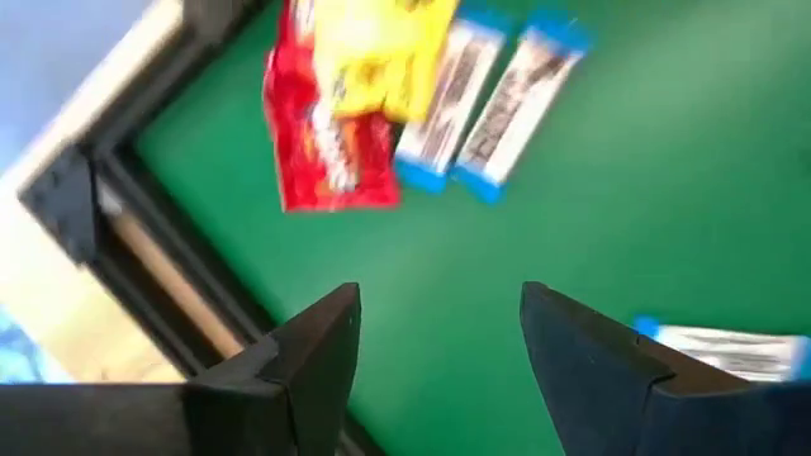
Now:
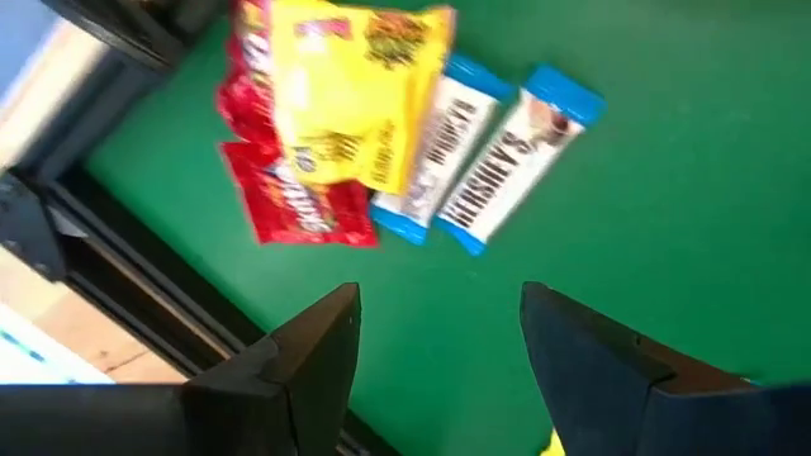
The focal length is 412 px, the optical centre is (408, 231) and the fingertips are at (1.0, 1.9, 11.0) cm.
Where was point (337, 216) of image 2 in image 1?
[362, 169]
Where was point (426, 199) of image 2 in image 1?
[443, 143]
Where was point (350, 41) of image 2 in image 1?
out of view
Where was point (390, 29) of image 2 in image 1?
out of view
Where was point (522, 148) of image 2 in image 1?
[527, 84]
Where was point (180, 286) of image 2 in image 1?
[205, 263]
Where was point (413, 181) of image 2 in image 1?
[433, 118]
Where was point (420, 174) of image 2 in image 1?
[438, 114]
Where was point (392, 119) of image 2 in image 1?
[414, 52]
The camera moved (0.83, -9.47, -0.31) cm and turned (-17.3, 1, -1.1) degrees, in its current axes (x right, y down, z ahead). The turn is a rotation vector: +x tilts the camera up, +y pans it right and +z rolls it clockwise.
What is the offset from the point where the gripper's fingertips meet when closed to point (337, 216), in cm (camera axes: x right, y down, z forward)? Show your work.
Same point in image 1: (362, 169)
Lens distortion: small
With the camera's turn undone = (362, 169) rotated by (17.3, -1, 1.1) degrees = (352, 30)
Disparity in y = 30 - 216 = -186 px
Pixels from centre = 30 - 231 = -201 px
Depth = (focal length * move down - pixels from centre * move ahead) / disparity = (412 * (-9.47) - (-201) * (-0.31)) / (-186) = (-3901.64 - 62.31) / (-186) = -3963.95 / (-186) = 21.3 cm
Right of the camera = (x - centre x) * depth / focal length = (337 - 408) * 21.3 / 412 = -3.7 cm
Down from the camera = (y - centre y) * depth / focal length = (216 - 231) * 21.3 / 412 = -0.8 cm
Offset = (right, down, depth) - fingertips = (-3.7, -0.8, 21.3) - (1.0, 1.9, 11.0) = (-4.7, -2.7, 10.3) cm
Is that point where the fingertips would close? no
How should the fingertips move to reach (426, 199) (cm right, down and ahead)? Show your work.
Same point in image 1: (443, 143)
Lens distortion: small
With the camera's turn undone = (443, 143) rotated by (17.3, -1, 1.1) degrees = (443, 0)
Disparity in y = 0 - 199 = -199 px
Pixels from centre = 0 - 231 = -231 px
Depth = (focal length * move down - pixels from centre * move ahead) / disparity = (412 * (-9.47) - (-231) * (-0.31)) / (-199) = (-3901.64 - 71.61) / (-199) = -3973.25 / (-199) = 20.0 cm
Right of the camera = (x - centre x) * depth / focal length = (426 - 408) * 20.0 / 412 = 0.9 cm
Down from the camera = (y - centre y) * depth / focal length = (199 - 231) * 20.0 / 412 = -1.6 cm
Offset = (right, down, depth) - fingertips = (0.9, -1.6, 20.0) - (1.0, 1.9, 11.0) = (-0.1, -3.5, 9.0) cm
Is that point where the fingertips would close? no
